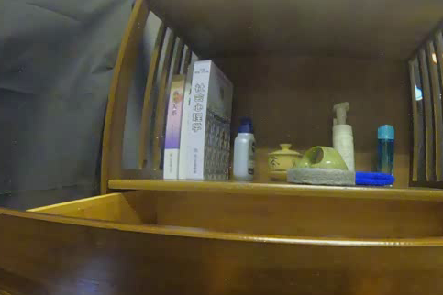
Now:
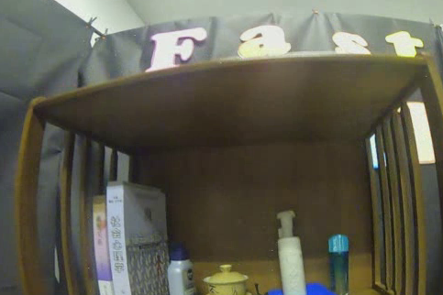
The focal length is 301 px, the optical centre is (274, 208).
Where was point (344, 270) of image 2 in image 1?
[390, 156]
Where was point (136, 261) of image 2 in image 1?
[210, 126]
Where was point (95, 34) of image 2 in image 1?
out of view
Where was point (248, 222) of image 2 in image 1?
[304, 117]
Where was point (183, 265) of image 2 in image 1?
[249, 137]
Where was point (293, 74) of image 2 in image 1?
out of view
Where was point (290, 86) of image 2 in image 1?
[360, 0]
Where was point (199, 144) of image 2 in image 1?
[267, 50]
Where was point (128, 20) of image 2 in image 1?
out of view
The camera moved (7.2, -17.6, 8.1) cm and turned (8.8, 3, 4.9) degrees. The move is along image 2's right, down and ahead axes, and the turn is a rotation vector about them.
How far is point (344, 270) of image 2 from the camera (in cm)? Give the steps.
Match in image 1: (390, 156)
Lens distortion: too large to triangulate
Estimated depth ≈ 52.2 cm
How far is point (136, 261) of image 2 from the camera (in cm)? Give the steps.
Match in image 1: (210, 126)
Lens distortion: too large to triangulate
Estimated depth ≈ 44.8 cm
